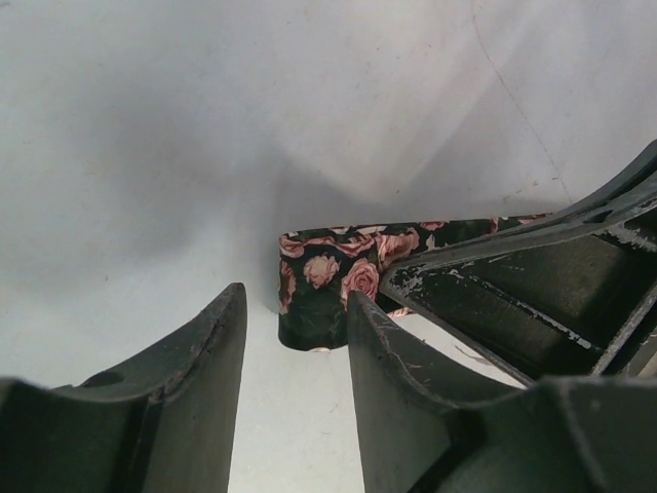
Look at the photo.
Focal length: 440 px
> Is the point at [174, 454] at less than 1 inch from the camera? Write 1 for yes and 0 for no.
0
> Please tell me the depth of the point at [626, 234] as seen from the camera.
~5.7 inches
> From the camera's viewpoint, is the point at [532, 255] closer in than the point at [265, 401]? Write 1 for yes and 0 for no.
1
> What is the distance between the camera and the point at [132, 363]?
~3.3 inches
